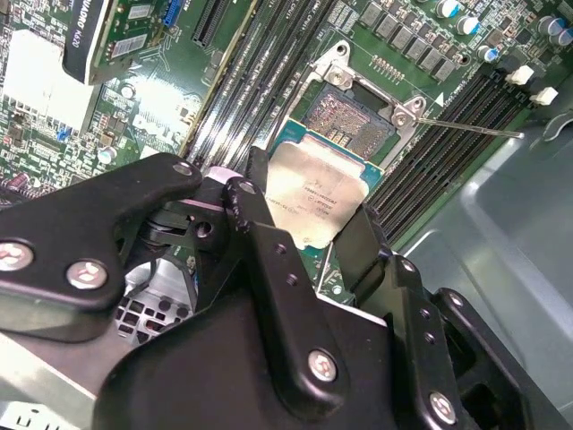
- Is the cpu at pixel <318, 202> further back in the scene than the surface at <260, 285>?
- yes
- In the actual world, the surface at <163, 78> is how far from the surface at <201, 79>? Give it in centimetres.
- 2.2 cm
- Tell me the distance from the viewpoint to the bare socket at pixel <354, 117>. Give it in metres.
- The camera is 0.212 m from the bare socket at pixel <354, 117>.
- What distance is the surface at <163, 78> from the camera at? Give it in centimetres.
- It's 20.3 cm away.
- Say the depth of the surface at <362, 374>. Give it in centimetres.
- Around 7.4 cm.
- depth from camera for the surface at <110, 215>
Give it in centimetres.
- Around 7.4 cm.
